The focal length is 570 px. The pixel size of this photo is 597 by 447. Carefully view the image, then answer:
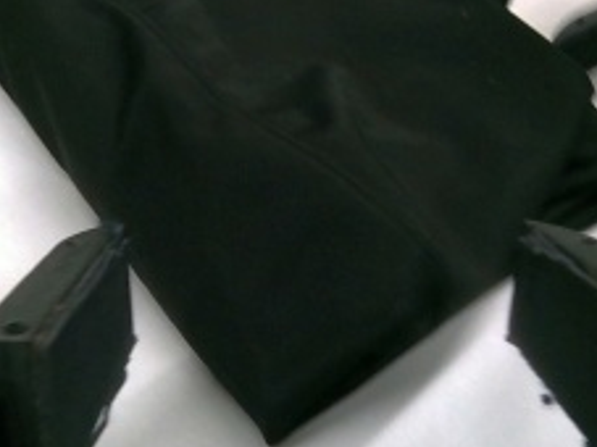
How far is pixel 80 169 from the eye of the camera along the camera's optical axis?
0.154 m

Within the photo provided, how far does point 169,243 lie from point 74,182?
38 mm

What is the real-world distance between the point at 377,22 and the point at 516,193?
0.259 feet

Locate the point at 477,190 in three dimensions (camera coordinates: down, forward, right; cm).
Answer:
(-1.0, 17.7, 5.4)

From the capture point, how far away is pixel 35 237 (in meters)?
0.147

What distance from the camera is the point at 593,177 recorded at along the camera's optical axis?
0.187 m

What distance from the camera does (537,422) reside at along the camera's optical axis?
14.6 cm

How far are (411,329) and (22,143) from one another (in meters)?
0.121

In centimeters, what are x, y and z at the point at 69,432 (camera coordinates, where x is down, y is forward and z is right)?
(2.6, 7.0, -2.9)

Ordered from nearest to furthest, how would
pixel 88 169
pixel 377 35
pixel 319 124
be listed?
1. pixel 88 169
2. pixel 319 124
3. pixel 377 35

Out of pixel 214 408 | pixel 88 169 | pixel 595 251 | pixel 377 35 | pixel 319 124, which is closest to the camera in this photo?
pixel 595 251

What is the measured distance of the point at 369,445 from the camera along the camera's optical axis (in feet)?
0.442

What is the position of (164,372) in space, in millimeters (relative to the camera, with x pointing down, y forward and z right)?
(36, 134, -32)

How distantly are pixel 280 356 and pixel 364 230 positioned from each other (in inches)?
1.47

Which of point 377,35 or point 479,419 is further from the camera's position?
point 377,35

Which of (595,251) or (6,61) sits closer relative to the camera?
(595,251)

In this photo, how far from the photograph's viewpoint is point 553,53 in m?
0.204

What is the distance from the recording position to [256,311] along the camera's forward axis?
129mm

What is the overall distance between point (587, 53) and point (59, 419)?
0.709 ft

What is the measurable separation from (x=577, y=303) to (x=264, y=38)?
0.149 m

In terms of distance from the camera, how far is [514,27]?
0.678 ft

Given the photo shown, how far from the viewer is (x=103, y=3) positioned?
17.5cm

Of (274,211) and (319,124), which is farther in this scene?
(319,124)
